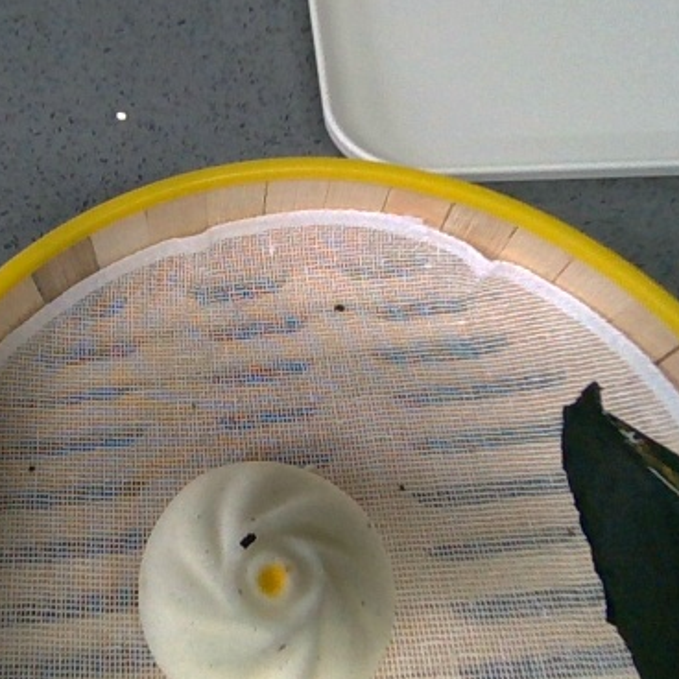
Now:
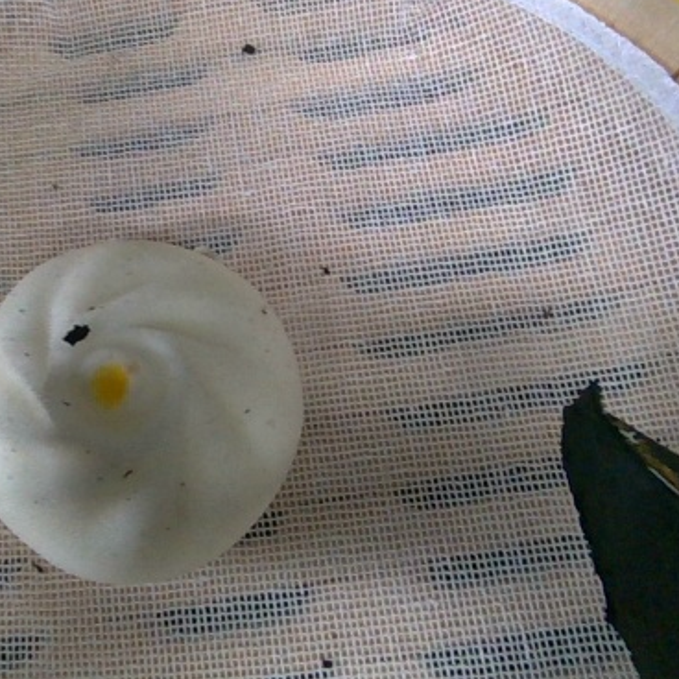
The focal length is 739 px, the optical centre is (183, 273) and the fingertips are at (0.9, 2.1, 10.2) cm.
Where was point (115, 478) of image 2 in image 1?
[273, 651]
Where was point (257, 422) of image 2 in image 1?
[369, 612]
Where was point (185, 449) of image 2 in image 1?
[322, 631]
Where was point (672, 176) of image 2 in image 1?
[659, 434]
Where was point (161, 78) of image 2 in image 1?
[273, 325]
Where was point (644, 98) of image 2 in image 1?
[636, 375]
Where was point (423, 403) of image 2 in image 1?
[479, 599]
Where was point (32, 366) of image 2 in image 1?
[211, 561]
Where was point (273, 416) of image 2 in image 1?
[379, 607]
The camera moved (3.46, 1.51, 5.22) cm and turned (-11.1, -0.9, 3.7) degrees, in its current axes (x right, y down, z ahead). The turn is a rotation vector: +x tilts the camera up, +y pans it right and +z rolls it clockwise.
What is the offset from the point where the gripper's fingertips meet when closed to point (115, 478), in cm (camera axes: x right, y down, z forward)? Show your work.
Same point in image 1: (273, 651)
Lens distortion: small
Without the rotation = (273, 651) rotated by (11.1, 0.9, -3.7) degrees = (296, 479)
Shift in x = 296 - 115 = 181 px
Pixels from centre = 296 - 183 = 113 px
Depth = (focal length × move right - pixels from centre × move ahead) / shift = (739 × 3.46 - 113 × 5.22) / 181 = (2556.94 - 589.86) / 181 = 1967.08 / 181 = 10.9 cm
Right of the camera = (x - centre x) × depth / focal length = (115 - 183) × 10.9 / 739 = -1.0 cm
Down from the camera = (y - centre y) × depth / focal length = (478 - 273) × 10.9 / 739 = 3.0 cm
From the fingertips = (right, down, depth) - fingertips = (-1.0, 3.0, 10.9) - (0.9, 2.1, 10.2) = (-1.9, 0.9, 0.7) cm
Between the fingers? maybe
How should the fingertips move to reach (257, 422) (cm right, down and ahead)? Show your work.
Same point in image 1: (369, 612)
Lens distortion: small
Without the rotation = (369, 612) rotated by (11.1, 0.9, -3.7) degrees = (385, 440)
Shift in x = 385 - 257 = 128 px
Pixels from centre = 385 - 183 = 202 px
Depth = (focal length × move right - pixels from centre × move ahead) / shift = (739 × 3.46 - 202 × 5.22) / 128 = (2556.94 - 1054.44) / 128 = 1502.5 / 128 = 11.7 cm
Right of the camera = (x - centre x) × depth / focal length = (257 - 183) × 11.7 / 739 = 1.2 cm
Down from the camera = (y - centre y) × depth / focal length = (422 - 273) × 11.7 / 739 = 2.4 cm
From the fingertips = (right, down, depth) - fingertips = (1.2, 2.4, 11.7) - (0.9, 2.1, 10.2) = (0.3, 0.3, 1.5) cm
Between the fingers? maybe
